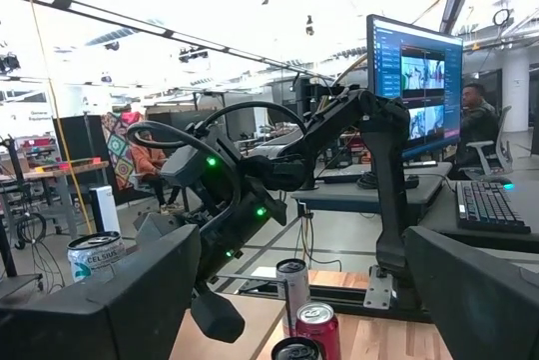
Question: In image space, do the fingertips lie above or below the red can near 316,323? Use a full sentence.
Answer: The fingertips appear above the red can near 316,323 in the 2D image.

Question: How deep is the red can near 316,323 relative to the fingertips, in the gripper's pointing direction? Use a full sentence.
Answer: Counting only the direction the gripper points, the red can near 316,323 is ahead of the jaw tips by 0.266 metres.

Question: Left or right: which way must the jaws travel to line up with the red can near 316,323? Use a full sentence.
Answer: From the hand's current position, the red can near 316,323 is to the right.

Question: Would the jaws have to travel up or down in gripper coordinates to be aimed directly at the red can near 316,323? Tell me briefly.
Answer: The gripper should go down.

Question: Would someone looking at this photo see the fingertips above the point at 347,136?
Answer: No.

